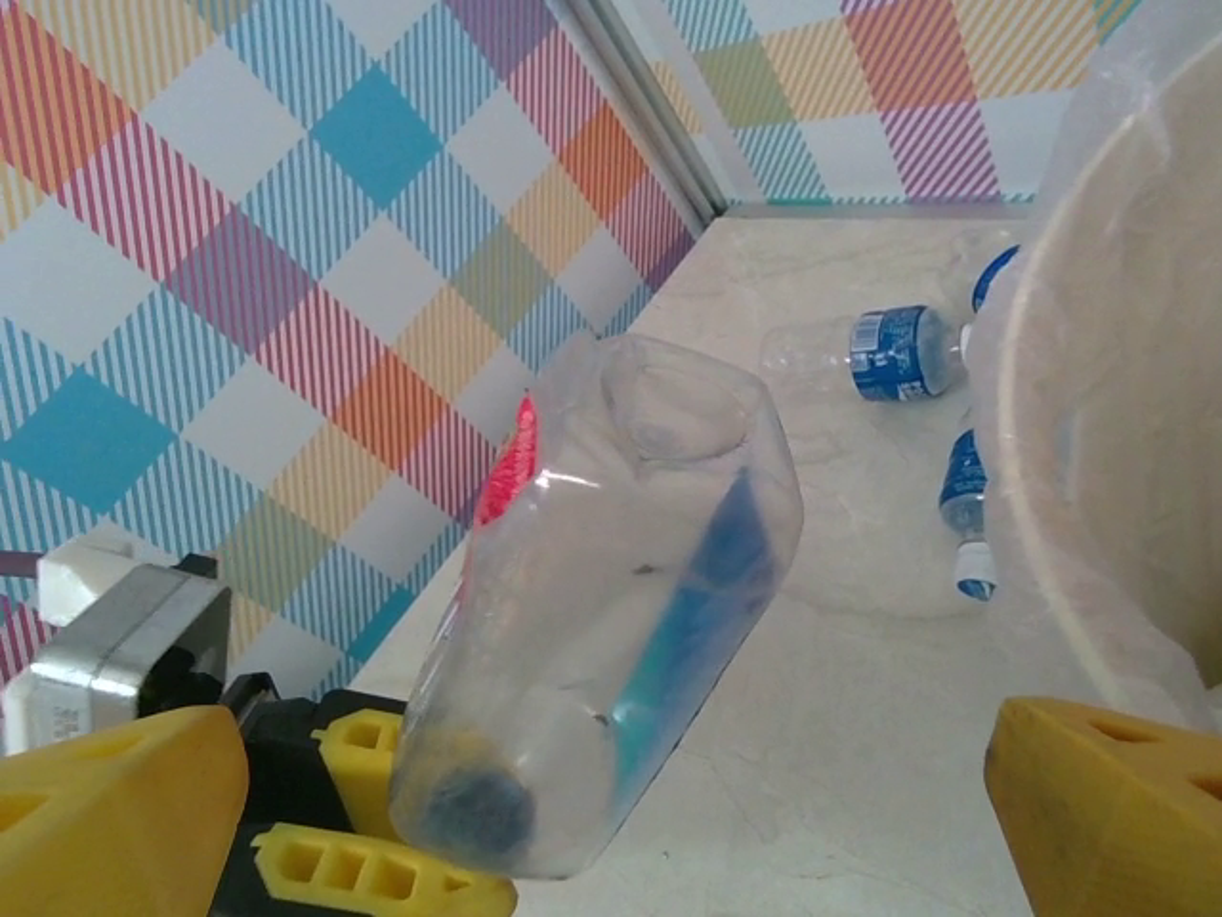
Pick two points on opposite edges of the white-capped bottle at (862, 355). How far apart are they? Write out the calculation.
True size ~ 5.5 cm
Opposite edges: (862, 316), (862, 396)
Size in the image = 396 - 316 = 80 px
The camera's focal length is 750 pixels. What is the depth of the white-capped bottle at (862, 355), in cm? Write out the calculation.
Distance from the camera = focal length * true size / size in the image = 750 * 5.5 / 80 = 51.6 cm
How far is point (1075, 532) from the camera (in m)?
0.13
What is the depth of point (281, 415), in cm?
66.7
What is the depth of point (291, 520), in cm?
69.7
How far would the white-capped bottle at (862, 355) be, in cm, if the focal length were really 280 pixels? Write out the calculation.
Distance from the camera = focal length * true size / size in the image = 280 * 5.5 / 80 = 19.2 cm
